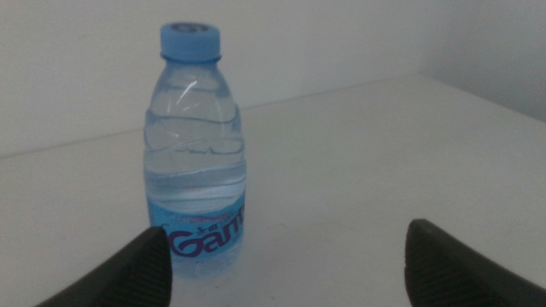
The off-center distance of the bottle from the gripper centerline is 0.046 meters to the left.
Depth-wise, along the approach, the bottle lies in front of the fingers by 0.092 meters.
